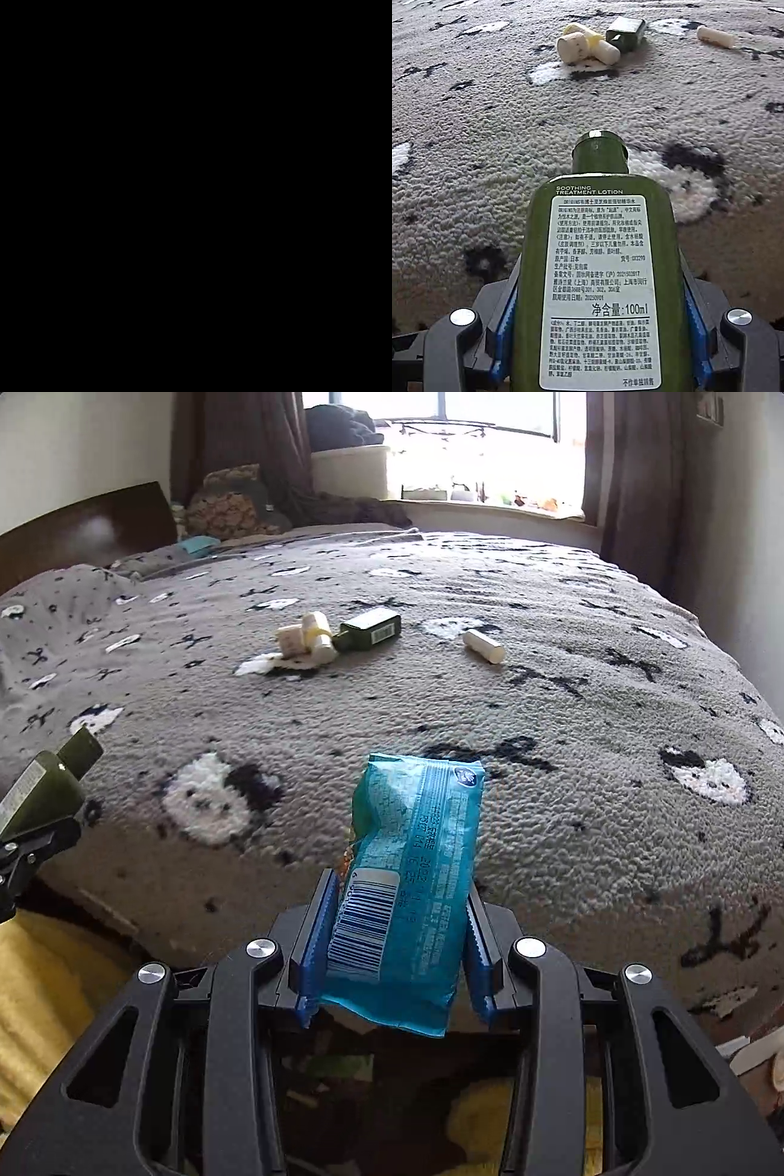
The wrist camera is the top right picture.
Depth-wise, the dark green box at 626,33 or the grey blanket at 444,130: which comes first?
the grey blanket
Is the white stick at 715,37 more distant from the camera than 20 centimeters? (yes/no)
yes
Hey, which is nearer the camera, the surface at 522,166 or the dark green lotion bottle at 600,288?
the dark green lotion bottle at 600,288
